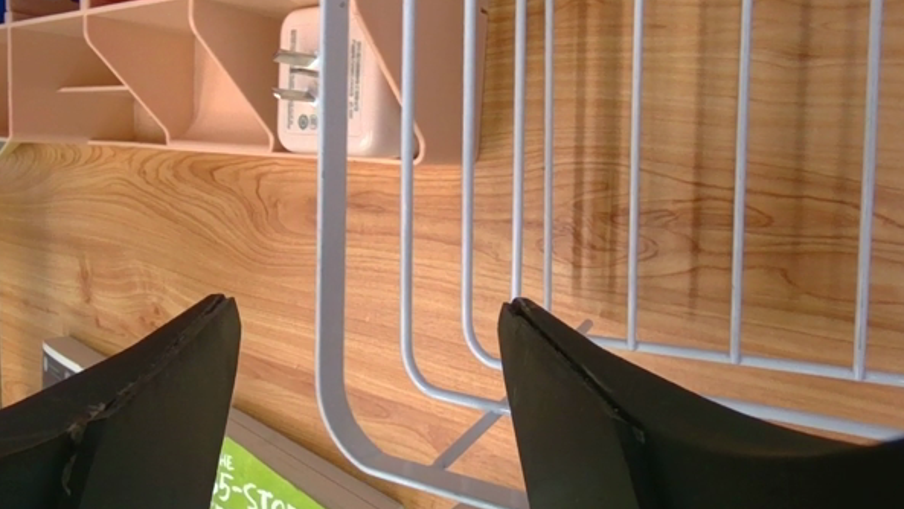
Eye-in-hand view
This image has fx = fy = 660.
Is the dish rack at (x=427, y=476) inside 2.6 in of the manipulator's finger tips?
Answer:
yes
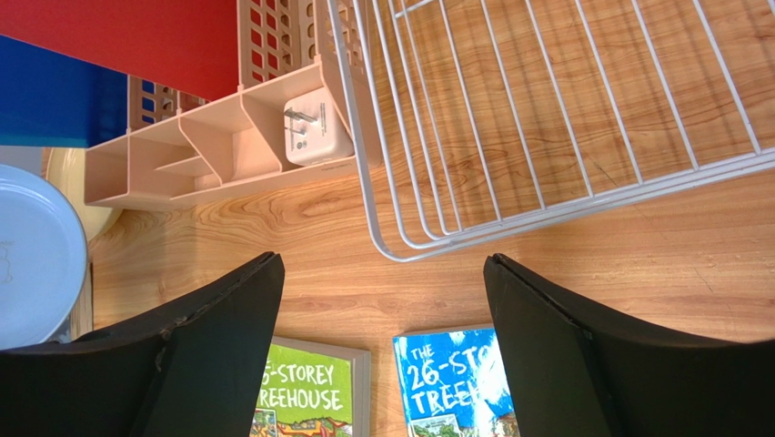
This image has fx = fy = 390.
Is the dish rack at (x=568, y=108) inside 20 in of the manipulator's finger tips?
Answer:
yes
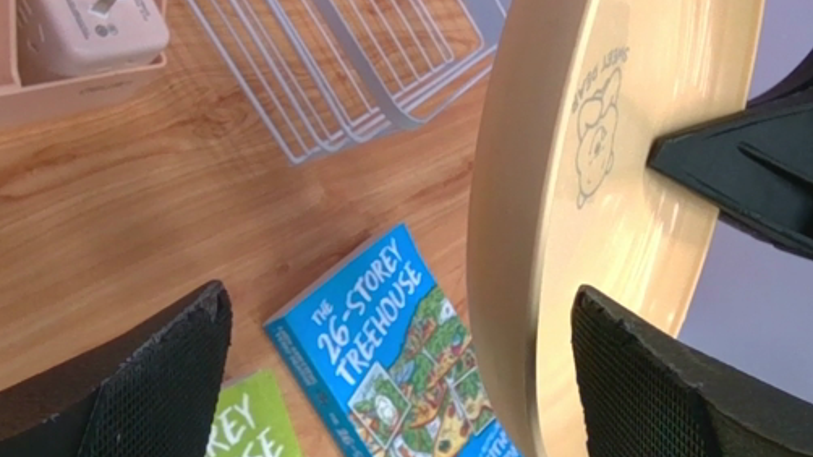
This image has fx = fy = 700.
Is the white plug adapter inside 5.5 in of the manipulator's finger tips?
Answer:
no
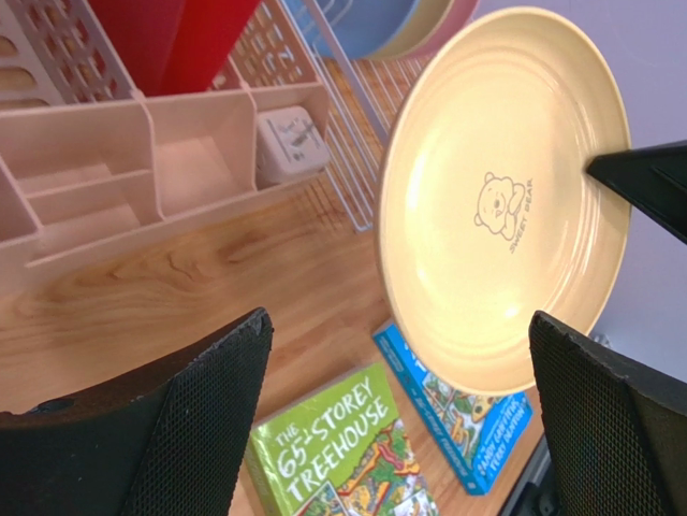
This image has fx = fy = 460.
Is the round cream plate at (x=503, y=228) inside 12 in of the manipulator's finger tips?
Answer:
yes
